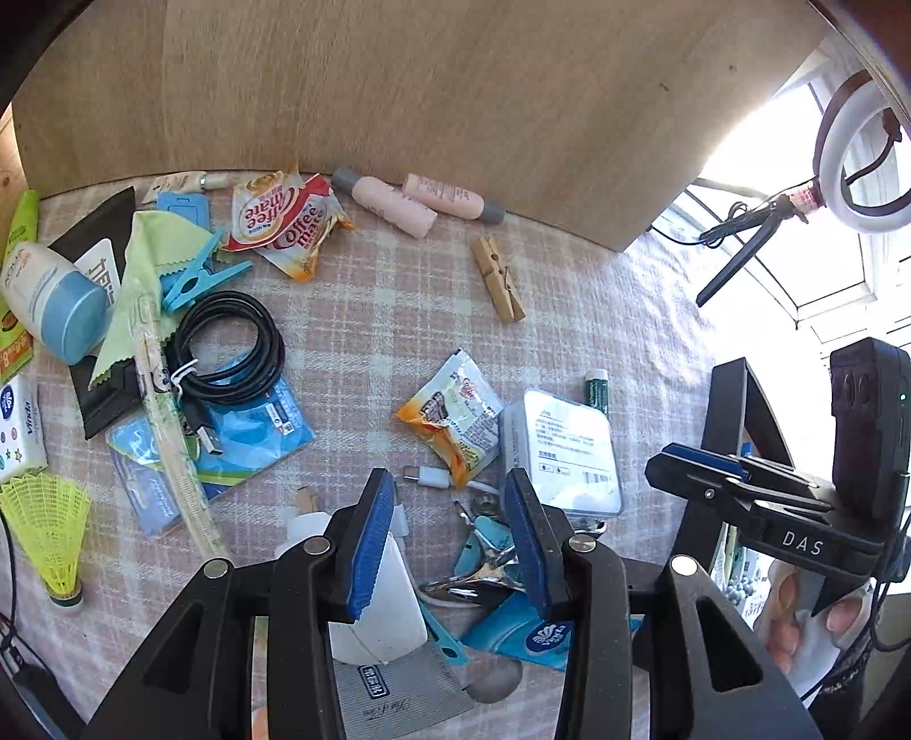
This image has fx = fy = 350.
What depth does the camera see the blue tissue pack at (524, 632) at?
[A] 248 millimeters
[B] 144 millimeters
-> B
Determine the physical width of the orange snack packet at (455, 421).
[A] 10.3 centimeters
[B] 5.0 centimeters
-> B
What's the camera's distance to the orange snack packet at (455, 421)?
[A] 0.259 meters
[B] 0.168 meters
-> B
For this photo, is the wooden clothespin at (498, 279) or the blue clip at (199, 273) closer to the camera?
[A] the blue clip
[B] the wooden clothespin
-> A
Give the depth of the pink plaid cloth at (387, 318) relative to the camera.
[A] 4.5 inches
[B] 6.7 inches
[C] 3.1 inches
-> B
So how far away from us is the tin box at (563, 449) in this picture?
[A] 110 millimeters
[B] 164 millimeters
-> B
